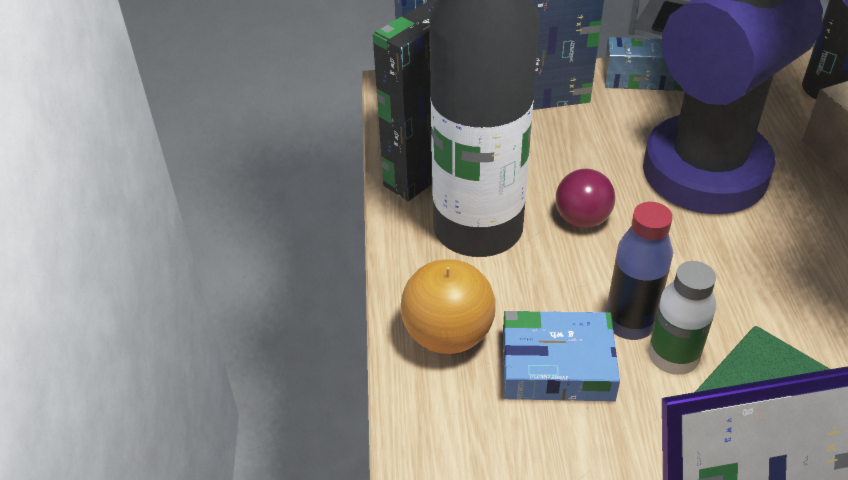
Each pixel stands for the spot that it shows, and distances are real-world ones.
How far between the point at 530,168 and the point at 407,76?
19.8 cm

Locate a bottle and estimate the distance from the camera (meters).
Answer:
[684, 319], 0.718 meters

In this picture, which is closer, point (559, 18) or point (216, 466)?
point (559, 18)

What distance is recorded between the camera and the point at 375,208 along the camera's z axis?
917 millimetres

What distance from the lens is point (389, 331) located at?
2.645 ft

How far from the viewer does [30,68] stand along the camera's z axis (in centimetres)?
75.4

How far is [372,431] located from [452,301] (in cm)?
12.2

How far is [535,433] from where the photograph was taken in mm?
730

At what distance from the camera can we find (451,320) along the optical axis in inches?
29.04

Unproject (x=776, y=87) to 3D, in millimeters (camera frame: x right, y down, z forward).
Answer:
(400, -173, 1042)

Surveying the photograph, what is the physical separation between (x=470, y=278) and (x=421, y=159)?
0.624 ft

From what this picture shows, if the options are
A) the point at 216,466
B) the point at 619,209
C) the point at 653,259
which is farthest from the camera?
the point at 216,466

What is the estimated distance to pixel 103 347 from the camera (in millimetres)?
897

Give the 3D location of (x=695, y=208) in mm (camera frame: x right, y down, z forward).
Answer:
(265, -31, 896)

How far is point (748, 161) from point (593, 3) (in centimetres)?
22.2

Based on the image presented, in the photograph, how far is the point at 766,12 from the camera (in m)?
0.77

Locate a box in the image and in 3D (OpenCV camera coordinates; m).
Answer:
[559, 356], at (0.110, 0.095, 0.747)

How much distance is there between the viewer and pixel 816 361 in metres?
0.74

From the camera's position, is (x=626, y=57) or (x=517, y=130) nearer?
(x=517, y=130)
